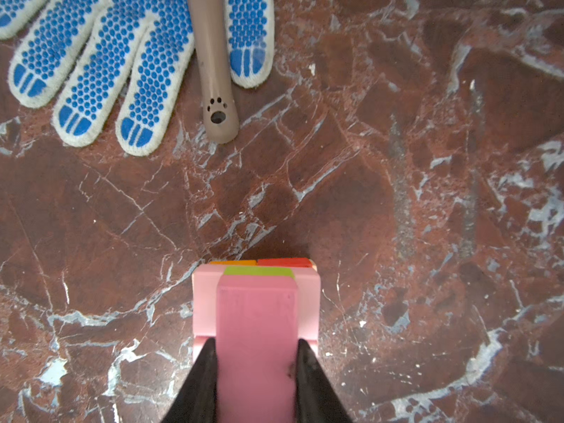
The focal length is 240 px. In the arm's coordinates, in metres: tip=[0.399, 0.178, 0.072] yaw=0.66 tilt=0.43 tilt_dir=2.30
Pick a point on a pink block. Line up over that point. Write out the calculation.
Pink block: at (255, 322)
Spot straight below the gripper: (250, 349)
Error right in the picture ≈ 0.002 m
Error up in the picture ≈ 0.016 m
Picture right, in the arm's axes = (cos(yaw), sin(yaw)) = (cos(0.66), sin(0.66)) = (0.790, 0.613)
Picture up, in the arm's axes = (-sin(yaw), cos(yaw)) = (-0.613, 0.790)
Move = error right · picture right + error up · picture up = 0.002 · (0.790, 0.613) + 0.016 · (-0.613, 0.790) = (-0.008, 0.014) m
New position = tip + move = (0.399, 0.178) + (-0.008, 0.014) = (0.391, 0.192) m
Length of the move = √((-0.008)² + 0.014²) = 0.016 m
Lined up before the move (within 0.02 m)? 0.016 < 0.02, so yes
